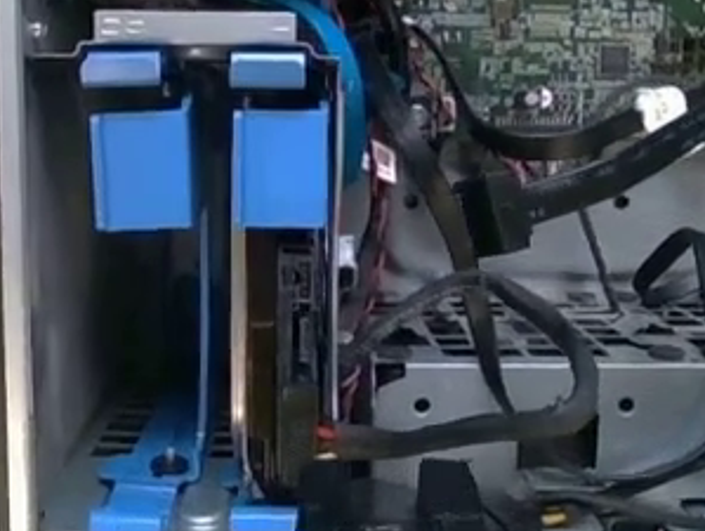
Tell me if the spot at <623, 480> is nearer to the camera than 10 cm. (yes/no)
No.
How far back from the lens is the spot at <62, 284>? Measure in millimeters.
239 mm.
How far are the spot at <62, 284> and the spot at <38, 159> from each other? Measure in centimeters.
3.7 cm.
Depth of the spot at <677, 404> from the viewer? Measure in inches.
11.1 in.
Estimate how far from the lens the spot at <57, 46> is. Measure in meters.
0.212 m.
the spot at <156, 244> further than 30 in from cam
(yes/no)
No.
